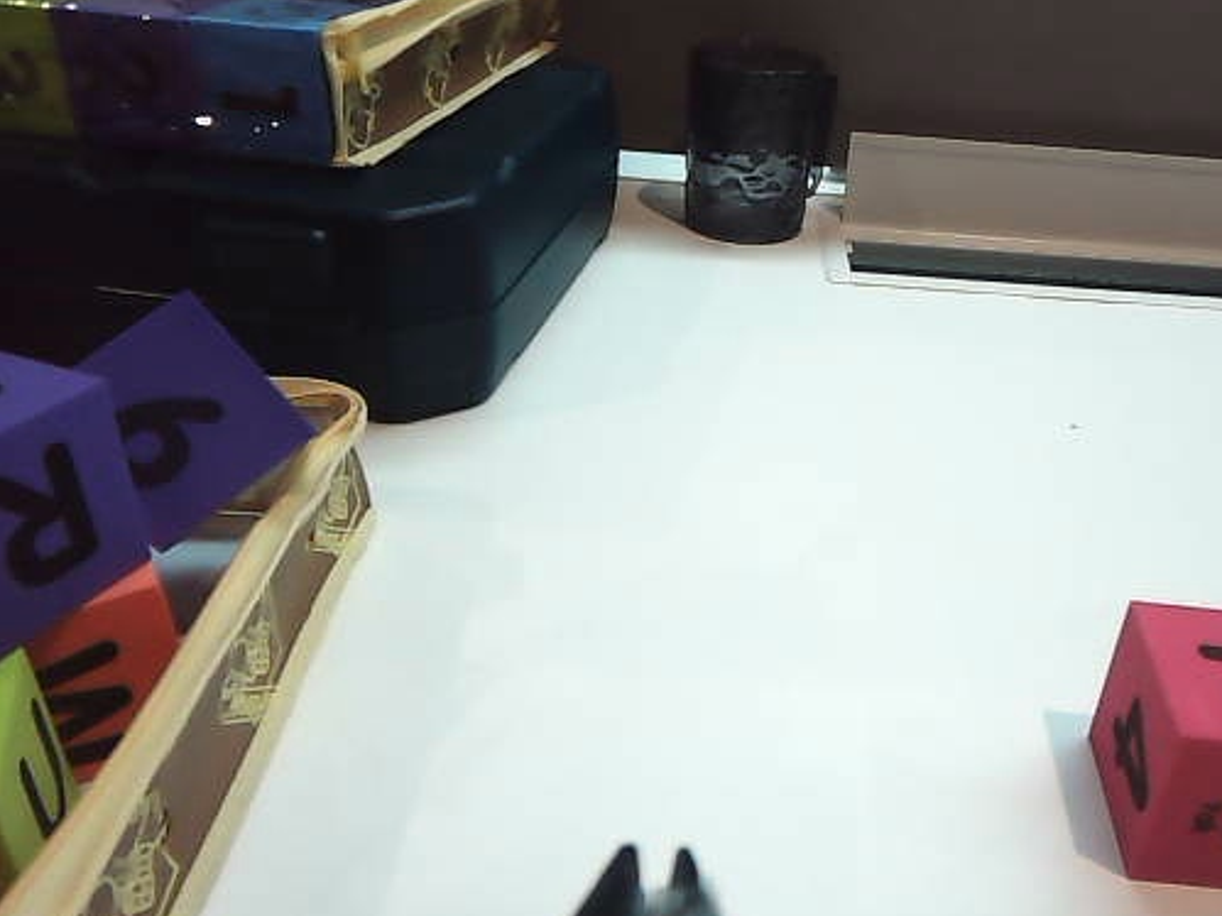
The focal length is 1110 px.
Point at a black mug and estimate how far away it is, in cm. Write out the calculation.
Pixel: (757, 106)
Edges: (756, 242), (764, 41)
Apparent size = sqrt((764 - 756)^2 + (242 - 41)^2) = 201 px
Real size: about 11.7 cm
Depth = focal length * real size / apparent size = 1110 * 11.7 / 201 = 64.6 cm
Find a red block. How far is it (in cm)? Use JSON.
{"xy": [99, 662], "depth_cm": 27.2}
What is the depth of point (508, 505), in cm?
40.6
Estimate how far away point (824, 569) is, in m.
0.386
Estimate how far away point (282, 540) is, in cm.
30.3
